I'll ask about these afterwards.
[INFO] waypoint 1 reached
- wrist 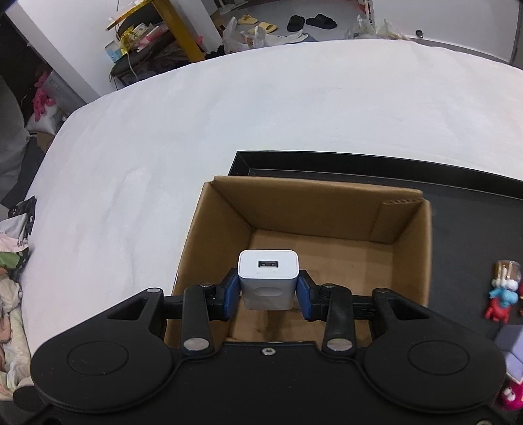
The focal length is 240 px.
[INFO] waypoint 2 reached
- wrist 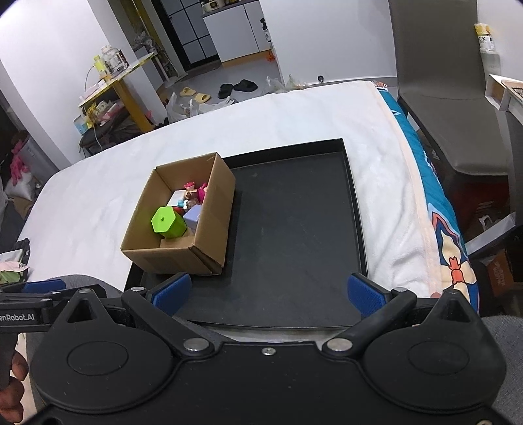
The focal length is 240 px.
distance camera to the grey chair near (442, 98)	55.7 cm
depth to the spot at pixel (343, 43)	120.8 cm
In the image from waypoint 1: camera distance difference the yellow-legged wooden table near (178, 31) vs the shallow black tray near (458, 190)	62.2 cm
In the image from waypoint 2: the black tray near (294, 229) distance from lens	39.6 cm
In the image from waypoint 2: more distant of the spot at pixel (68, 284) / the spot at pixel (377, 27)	The spot at pixel (377, 27)
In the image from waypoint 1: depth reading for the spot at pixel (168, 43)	108.3 cm
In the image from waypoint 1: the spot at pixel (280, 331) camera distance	20.9 cm
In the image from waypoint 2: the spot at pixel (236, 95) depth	178.9 cm
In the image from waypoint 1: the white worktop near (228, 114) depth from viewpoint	38.8 cm
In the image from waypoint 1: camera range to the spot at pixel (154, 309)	7.4 cm
